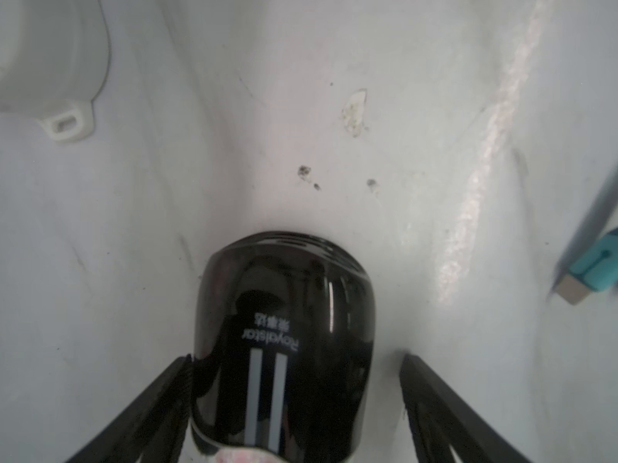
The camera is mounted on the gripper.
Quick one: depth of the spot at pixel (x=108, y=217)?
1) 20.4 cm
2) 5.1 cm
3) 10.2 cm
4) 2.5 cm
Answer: 3) 10.2 cm
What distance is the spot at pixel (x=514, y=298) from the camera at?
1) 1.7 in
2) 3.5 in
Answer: 2) 3.5 in
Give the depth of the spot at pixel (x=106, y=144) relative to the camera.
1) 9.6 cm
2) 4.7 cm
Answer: 1) 9.6 cm
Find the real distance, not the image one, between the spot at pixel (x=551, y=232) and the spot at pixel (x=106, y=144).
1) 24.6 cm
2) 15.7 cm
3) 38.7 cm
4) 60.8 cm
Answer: 2) 15.7 cm
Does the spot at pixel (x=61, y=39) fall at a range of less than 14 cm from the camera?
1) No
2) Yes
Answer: 2) Yes
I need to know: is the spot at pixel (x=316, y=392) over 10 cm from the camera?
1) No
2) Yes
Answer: 1) No
